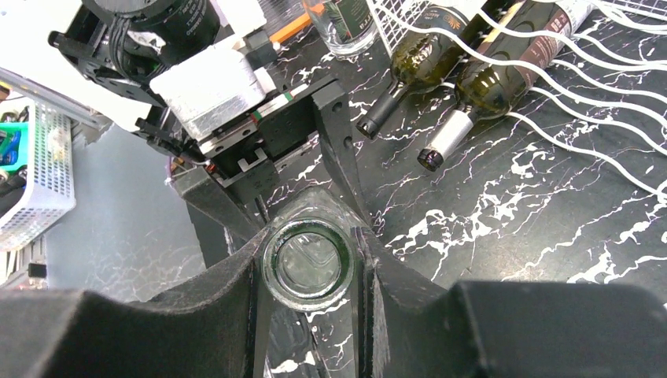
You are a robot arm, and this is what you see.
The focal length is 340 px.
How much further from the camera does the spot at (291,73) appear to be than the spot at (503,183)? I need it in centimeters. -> 19.1
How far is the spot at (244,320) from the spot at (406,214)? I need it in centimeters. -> 36.2
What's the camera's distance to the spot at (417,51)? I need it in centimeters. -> 40.7
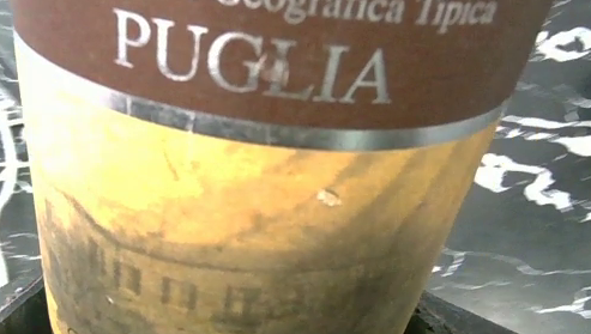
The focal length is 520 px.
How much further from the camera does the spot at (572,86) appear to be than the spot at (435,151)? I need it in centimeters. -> 29.6
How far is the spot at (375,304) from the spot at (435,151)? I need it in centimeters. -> 2.5
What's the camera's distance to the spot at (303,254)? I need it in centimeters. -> 6.5
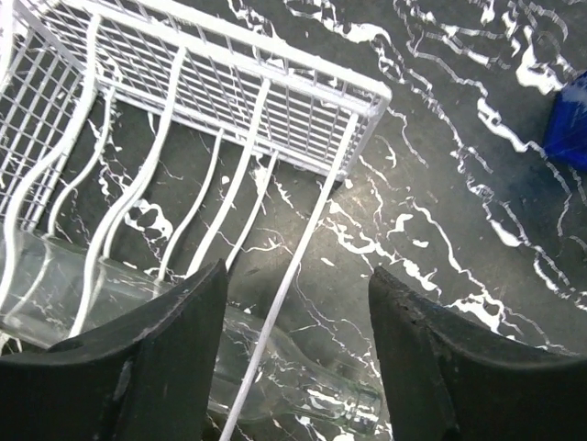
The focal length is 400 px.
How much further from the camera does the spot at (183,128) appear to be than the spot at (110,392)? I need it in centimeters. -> 23.9
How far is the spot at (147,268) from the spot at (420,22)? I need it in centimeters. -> 28.2
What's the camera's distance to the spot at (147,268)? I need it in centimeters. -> 28.3
